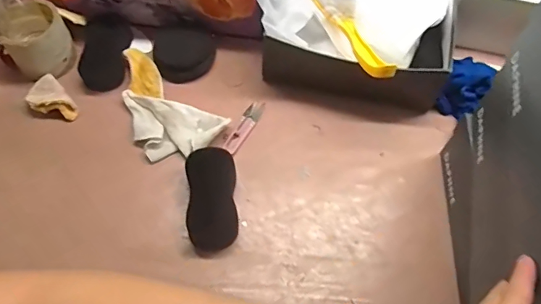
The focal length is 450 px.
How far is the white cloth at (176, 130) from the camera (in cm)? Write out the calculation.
Opposite edges: (121, 95), (230, 122)
Actual size: about 15.7 cm
Size in pixels = sqrt((230 - 121)^2 + (122 - 95)^2) = 112 px
Depth = focal length * actual size / size in pixels = 450 * 15.7 / 112 = 63.1 cm
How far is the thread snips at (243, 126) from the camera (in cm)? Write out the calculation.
Opposite edges: (263, 102), (229, 153)
Actual size: about 8.8 cm
Size in pixels = sqrt((263 - 229)^2 + (153 - 102)^2) = 61 px
Depth = focal length * actual size / size in pixels = 450 * 8.8 / 61 = 64.9 cm
